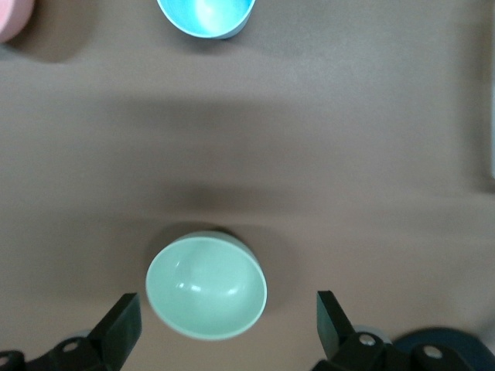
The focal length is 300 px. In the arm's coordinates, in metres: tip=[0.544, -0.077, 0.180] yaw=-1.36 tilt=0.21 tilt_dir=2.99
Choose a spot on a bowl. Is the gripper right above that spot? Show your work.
Bowl: pixel (205, 280)
Going straight down, the gripper lands at: (250, 188)
Gap right in the image ≈ -0.058 m
Gap up in the image ≈ -0.121 m
Image right, in the arm's axes = (cos(yaw), sin(yaw)) = (cos(-1.36), sin(-1.36)) = (0.209, -0.978)
Image up, in the arm's axes = (-sin(yaw), cos(yaw)) = (0.978, 0.209)
Move = gap right * image right + gap up * image up = -0.058 * (0.209, -0.978) + (-0.121) * (0.978, 0.209) = (-0.130, 0.031) m
Goal = tip + move = (0.544, -0.077) + (-0.130, 0.031) = (0.414, -0.046) m
Length of the move = sqrt((-0.130)^2 + 0.031^2) = 0.134 m
Lined up (within 0.02 m)? 0.134 >= 0.02, so no
